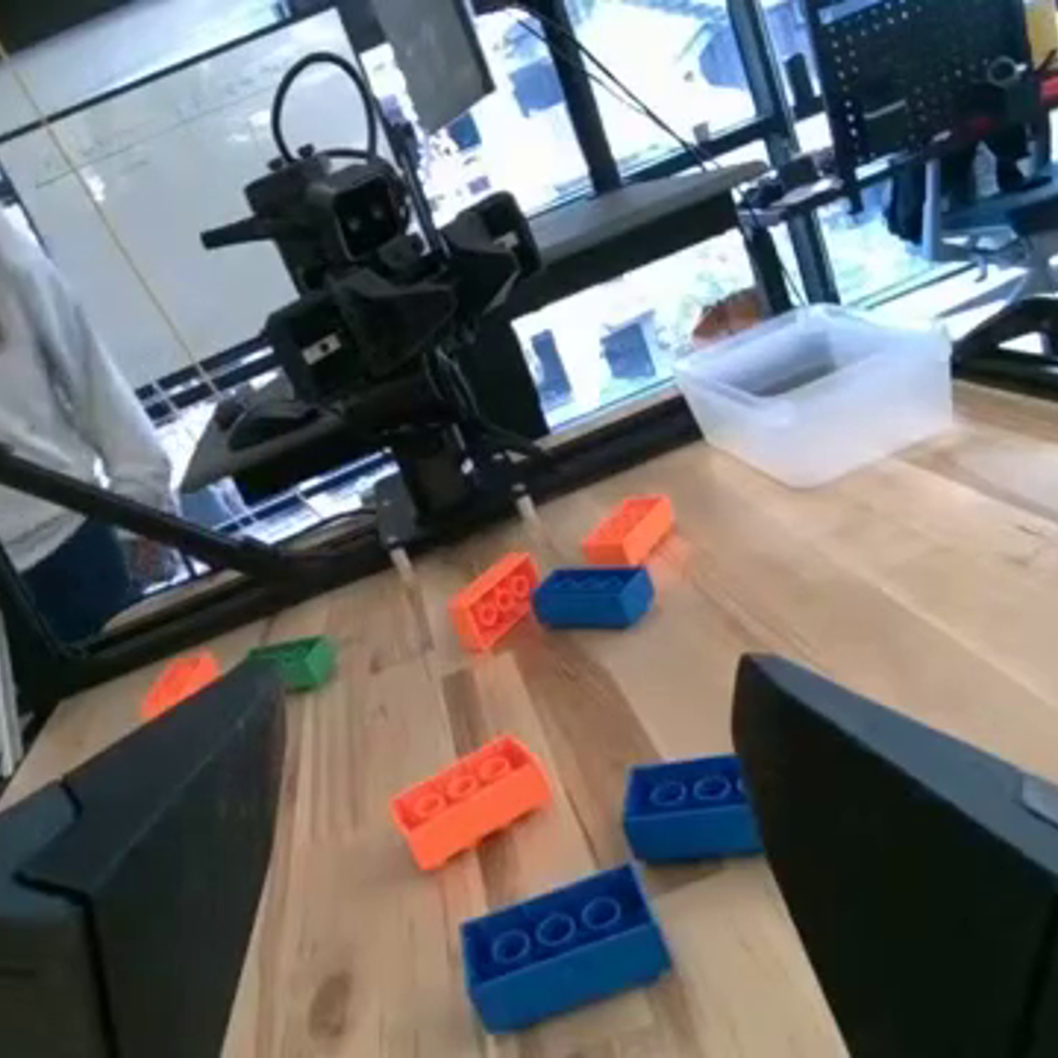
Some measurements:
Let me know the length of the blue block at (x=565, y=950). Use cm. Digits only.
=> 6.4
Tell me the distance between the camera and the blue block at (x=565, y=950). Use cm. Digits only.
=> 30.9
